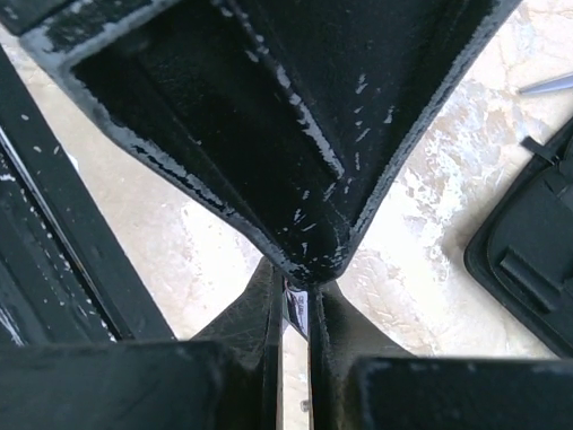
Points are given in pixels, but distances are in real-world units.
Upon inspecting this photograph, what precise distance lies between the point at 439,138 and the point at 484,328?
0.512 ft

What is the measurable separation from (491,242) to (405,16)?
279mm

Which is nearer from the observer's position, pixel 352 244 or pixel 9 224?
pixel 352 244

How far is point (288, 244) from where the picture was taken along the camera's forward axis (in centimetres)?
9.4

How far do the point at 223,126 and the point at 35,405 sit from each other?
0.05m

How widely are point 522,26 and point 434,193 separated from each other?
0.14 metres

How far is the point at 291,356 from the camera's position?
0.35m

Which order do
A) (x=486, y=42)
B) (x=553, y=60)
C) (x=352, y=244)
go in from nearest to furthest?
(x=486, y=42)
(x=352, y=244)
(x=553, y=60)

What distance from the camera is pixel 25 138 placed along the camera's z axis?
0.34m

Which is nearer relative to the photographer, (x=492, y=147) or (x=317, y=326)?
(x=317, y=326)

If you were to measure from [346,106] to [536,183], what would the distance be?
30.5 cm

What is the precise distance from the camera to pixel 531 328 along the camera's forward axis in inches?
12.43

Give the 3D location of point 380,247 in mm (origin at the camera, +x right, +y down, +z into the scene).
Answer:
(73, 25, 342)

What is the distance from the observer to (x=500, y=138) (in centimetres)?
33.2

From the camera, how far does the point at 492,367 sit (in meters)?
0.03

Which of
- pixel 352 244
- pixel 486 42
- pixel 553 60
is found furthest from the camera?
pixel 553 60

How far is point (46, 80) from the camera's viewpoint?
329 millimetres

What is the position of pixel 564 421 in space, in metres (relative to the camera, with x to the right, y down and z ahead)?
(0.019, 0.014, 0.030)

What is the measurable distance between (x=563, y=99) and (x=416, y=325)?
207 mm

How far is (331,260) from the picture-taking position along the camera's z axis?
0.10m

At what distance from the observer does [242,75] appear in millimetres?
65

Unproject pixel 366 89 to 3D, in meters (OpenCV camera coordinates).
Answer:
(0.014, -0.021, 0.075)

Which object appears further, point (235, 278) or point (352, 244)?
point (235, 278)
